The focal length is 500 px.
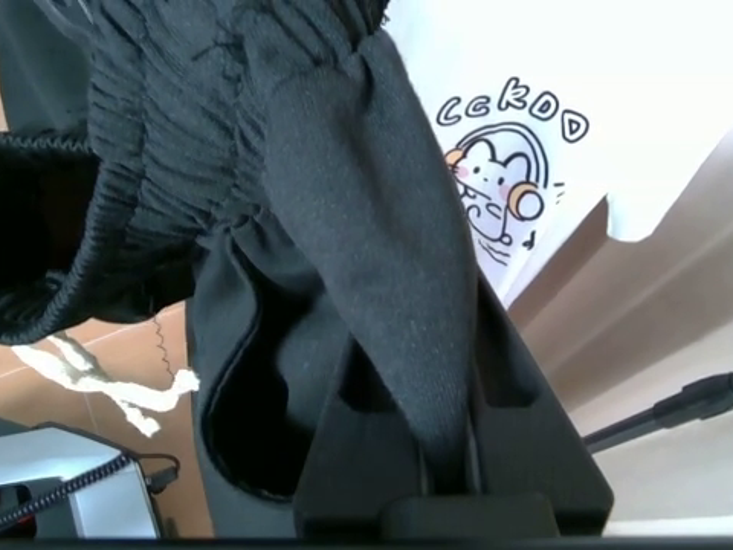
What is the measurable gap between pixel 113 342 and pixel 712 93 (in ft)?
4.021

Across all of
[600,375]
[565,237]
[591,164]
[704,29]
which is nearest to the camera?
[704,29]

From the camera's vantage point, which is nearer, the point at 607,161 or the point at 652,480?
the point at 607,161

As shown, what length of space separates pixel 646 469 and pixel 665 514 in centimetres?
7.8

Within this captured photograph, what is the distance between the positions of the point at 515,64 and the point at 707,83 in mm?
185

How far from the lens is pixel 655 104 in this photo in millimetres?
484

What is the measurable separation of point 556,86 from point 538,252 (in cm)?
24.6

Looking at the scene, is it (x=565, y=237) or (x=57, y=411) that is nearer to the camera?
(x=565, y=237)

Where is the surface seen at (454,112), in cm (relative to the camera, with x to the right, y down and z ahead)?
(10.0, -18.5, 55.3)

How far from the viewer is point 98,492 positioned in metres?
0.790

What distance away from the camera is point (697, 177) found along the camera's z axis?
0.578 m

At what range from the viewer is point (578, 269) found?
759 mm

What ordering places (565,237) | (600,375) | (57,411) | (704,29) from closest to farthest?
(704,29) → (565,237) → (600,375) → (57,411)

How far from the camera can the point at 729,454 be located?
69.4 cm

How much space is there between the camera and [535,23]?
453mm

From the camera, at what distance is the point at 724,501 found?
0.686 m

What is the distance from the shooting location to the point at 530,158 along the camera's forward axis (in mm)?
575

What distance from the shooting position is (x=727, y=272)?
605mm

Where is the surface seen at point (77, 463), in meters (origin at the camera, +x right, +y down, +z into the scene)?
(-0.467, 0.305, 0.803)

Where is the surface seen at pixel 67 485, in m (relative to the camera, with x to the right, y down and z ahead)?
(-0.472, 0.332, 0.786)

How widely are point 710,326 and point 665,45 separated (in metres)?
0.356

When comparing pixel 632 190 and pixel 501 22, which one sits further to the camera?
pixel 632 190

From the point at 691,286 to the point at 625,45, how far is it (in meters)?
0.393
